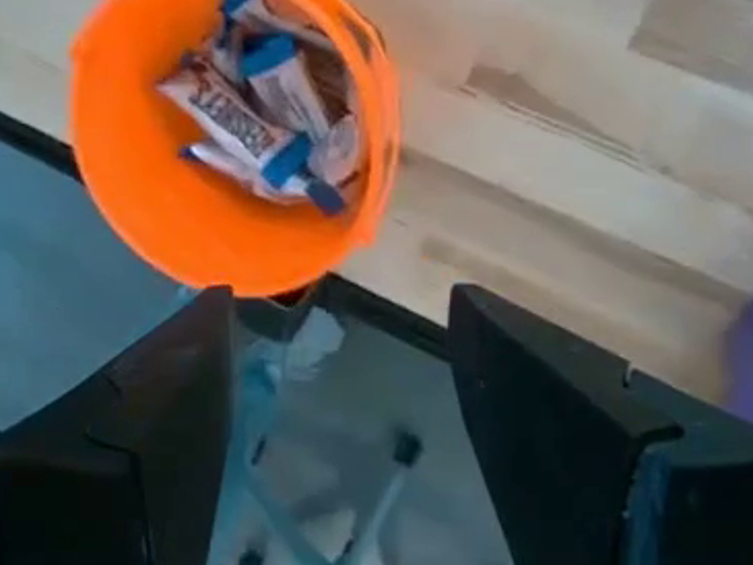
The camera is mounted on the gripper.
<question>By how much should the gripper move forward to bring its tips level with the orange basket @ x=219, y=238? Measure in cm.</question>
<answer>21.6 centimetres from the fingertips.</answer>
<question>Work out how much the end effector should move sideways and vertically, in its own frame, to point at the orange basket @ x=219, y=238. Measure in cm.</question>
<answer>Move the gripper 4.7 centimetres to the left and 8.3 centimetres down.</answer>
